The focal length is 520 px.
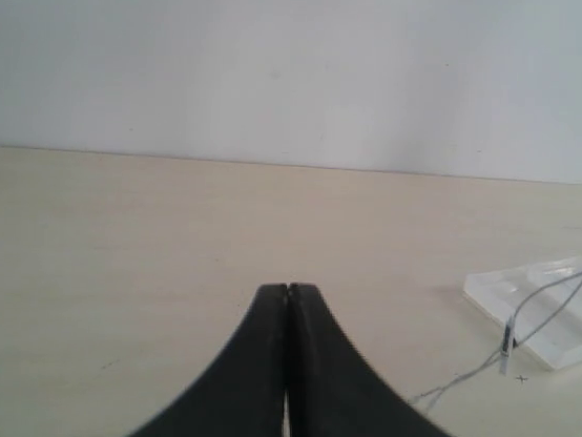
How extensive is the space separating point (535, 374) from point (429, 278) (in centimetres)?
13.0

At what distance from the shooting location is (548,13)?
67.2cm

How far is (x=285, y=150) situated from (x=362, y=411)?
650 mm

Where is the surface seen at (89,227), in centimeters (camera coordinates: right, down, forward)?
(-19.8, 0.8, 51.2)

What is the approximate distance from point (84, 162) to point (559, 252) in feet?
1.898

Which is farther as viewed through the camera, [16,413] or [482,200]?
[482,200]

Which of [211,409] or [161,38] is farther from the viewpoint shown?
[161,38]

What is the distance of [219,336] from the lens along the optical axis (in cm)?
41.0

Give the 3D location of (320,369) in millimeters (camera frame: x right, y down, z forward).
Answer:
(5, 23, 83)

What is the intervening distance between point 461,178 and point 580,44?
0.785 feet

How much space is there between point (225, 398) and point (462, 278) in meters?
0.501

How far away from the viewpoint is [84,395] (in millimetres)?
346

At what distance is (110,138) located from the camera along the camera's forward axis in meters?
0.652

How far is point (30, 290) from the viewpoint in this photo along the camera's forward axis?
1.382 feet

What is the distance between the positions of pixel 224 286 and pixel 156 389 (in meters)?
0.123

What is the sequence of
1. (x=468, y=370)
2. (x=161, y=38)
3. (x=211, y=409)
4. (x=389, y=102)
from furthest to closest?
(x=389, y=102)
(x=161, y=38)
(x=468, y=370)
(x=211, y=409)

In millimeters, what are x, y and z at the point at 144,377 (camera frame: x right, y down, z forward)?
(-101, 109, 366)

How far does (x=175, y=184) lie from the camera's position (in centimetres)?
62.0

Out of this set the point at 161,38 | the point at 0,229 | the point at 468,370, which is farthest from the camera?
the point at 161,38

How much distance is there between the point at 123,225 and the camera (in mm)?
523

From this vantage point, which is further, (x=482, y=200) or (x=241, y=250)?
(x=482, y=200)

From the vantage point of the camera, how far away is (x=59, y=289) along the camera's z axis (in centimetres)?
42.8

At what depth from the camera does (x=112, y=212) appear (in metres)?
0.542
